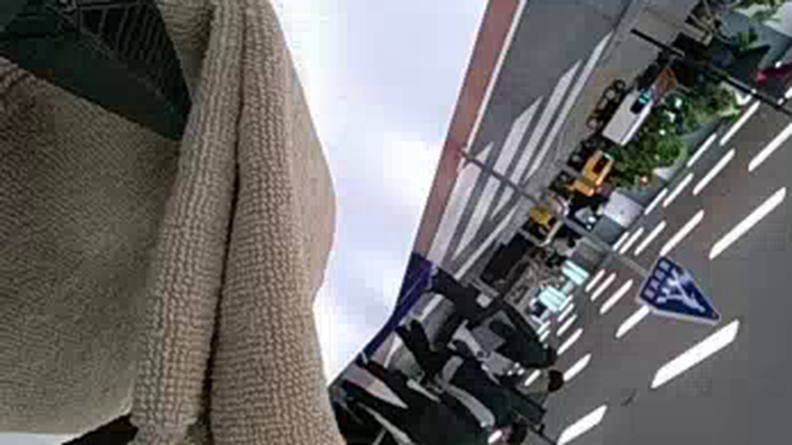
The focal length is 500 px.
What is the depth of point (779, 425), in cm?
311.7
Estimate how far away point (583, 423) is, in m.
5.976
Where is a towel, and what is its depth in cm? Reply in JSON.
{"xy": [201, 334], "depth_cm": 14.6}
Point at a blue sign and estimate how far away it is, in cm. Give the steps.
Location: (672, 295)
Opposite edges: (650, 274), (707, 322)
Size in the image = sqrt((707 - 650)^2 + (322 - 274)^2) = 75 px
Real size: about 44.4 cm
Distance from the camera = focal length * real size / size in the image = 500 * 44.4 / 75 = 296.0 cm
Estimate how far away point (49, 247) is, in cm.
21.5
